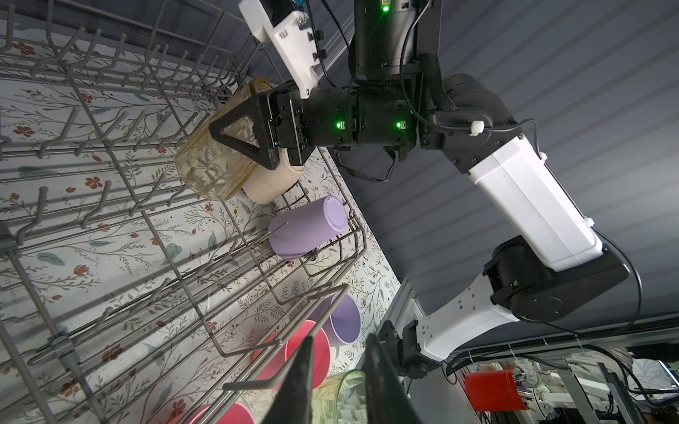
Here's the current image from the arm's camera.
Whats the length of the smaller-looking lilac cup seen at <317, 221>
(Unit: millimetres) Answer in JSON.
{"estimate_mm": 145}
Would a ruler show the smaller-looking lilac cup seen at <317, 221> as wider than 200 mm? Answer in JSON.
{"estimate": false}
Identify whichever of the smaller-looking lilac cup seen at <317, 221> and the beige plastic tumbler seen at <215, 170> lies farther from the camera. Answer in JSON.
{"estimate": "smaller-looking lilac cup"}
